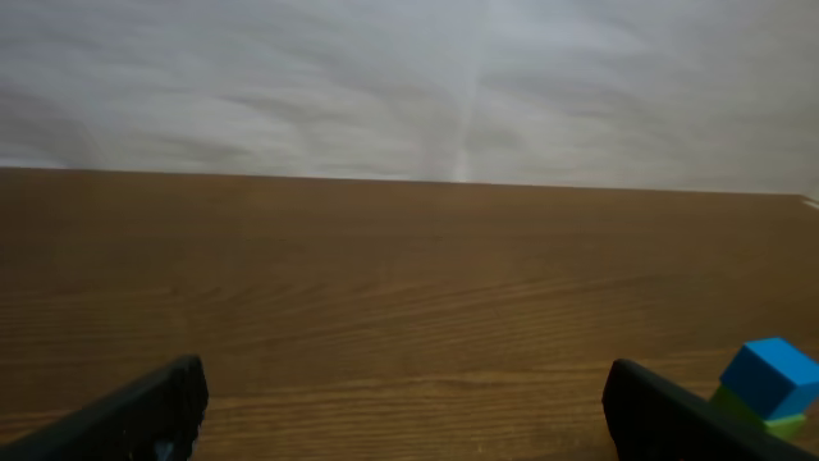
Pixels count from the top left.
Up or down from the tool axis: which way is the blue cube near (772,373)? down
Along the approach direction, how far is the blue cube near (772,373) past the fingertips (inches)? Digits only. 3.6
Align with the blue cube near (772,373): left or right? right
